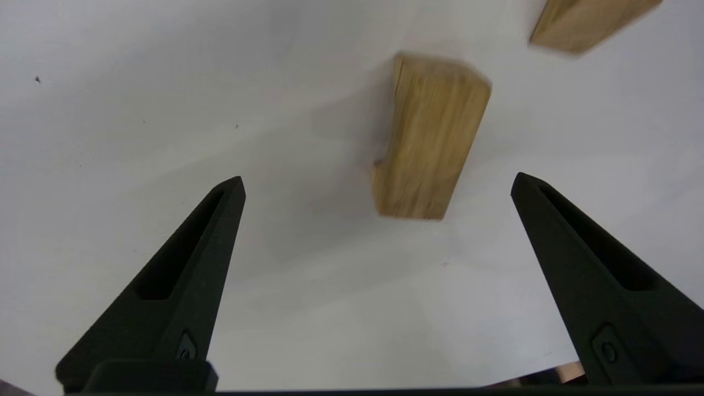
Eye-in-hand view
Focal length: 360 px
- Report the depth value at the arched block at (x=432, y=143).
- approximately 130 mm
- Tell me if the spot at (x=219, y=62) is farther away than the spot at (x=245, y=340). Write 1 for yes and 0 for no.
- 0
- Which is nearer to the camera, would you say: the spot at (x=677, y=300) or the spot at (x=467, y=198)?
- the spot at (x=677, y=300)
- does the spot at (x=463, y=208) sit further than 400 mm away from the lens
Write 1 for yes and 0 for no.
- 0
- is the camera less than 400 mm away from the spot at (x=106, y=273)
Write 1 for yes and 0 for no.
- 1
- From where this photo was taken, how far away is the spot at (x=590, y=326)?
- approximately 84 mm
